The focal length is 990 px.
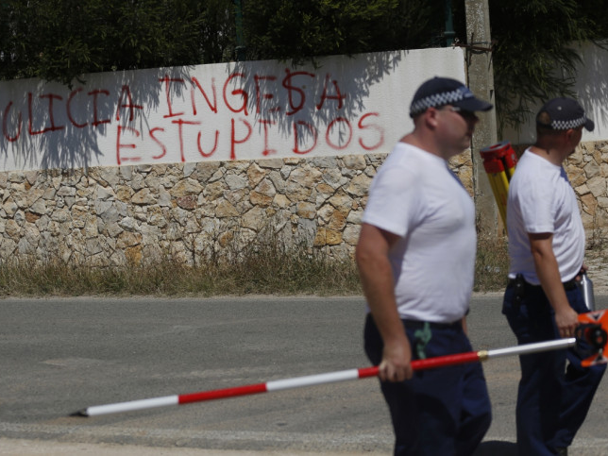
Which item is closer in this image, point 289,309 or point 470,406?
point 470,406

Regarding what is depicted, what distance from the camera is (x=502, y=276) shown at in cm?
1009

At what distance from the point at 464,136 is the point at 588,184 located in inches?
394

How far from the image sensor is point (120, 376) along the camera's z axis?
22.8ft

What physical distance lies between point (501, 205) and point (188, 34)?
8450 millimetres

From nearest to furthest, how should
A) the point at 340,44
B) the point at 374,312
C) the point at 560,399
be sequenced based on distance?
the point at 374,312 → the point at 560,399 → the point at 340,44

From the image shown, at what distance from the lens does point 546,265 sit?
4079mm

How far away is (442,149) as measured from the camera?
3.45 m

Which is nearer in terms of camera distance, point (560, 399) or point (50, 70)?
point (560, 399)

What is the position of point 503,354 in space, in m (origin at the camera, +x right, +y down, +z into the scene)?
(0.74, 0.47, 3.68)

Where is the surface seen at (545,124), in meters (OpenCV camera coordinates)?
(1.05, -0.45, 4.32)

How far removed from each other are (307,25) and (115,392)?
652 cm

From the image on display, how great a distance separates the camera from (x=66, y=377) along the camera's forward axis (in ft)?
22.9

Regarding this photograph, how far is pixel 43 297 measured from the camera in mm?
10820

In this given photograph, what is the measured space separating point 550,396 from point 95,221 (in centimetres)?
921

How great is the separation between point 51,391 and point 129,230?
20.2 feet

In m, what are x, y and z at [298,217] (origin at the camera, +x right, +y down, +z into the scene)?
(-0.06, -0.13, 12.17)

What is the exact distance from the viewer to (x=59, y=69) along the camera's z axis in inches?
489

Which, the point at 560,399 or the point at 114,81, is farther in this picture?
the point at 114,81

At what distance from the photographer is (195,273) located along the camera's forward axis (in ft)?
36.2

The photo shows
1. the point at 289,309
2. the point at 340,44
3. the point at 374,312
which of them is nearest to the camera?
the point at 374,312

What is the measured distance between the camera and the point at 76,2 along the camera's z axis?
40.6ft

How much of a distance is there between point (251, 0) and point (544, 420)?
8.88 m
